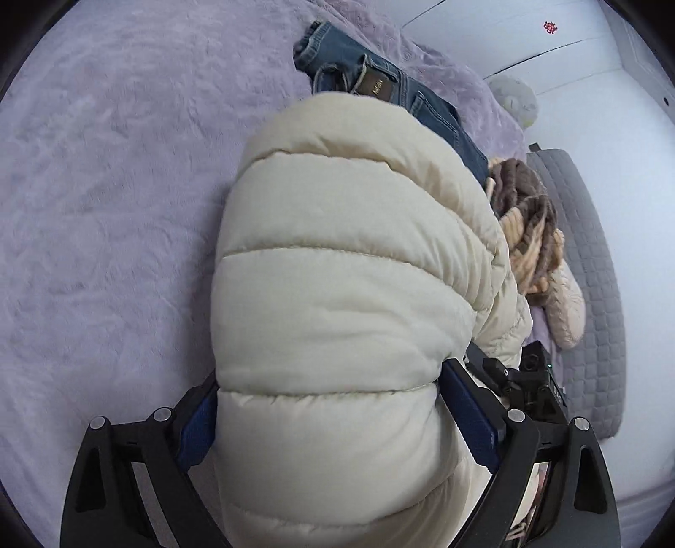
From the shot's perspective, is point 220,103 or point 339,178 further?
point 220,103

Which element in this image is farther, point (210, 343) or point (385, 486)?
point (210, 343)

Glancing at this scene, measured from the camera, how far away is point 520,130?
635 mm

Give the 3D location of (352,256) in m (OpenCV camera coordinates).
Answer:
(0.005, -0.011, 0.089)

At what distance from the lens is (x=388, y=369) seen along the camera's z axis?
0.09 meters

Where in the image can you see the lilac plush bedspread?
(105, 210)

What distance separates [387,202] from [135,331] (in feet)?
0.49

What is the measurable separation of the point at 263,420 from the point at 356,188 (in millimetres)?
89

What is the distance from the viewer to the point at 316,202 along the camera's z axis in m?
0.09

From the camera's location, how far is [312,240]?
8.7 centimetres

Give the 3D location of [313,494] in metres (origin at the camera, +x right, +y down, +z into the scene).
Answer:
(-0.009, 0.071, 0.068)

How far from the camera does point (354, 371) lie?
0.266ft

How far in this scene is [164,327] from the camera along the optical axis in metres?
0.13

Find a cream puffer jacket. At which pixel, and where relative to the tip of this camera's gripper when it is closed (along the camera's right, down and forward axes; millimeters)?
[337, 261], offset (0, -43, -43)

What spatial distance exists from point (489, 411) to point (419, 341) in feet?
0.12

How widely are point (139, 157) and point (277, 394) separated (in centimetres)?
17.6

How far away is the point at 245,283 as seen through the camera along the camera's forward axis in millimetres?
86

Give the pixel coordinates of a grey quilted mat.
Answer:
(591, 274)

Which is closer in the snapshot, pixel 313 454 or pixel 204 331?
pixel 313 454

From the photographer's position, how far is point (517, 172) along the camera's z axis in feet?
1.56
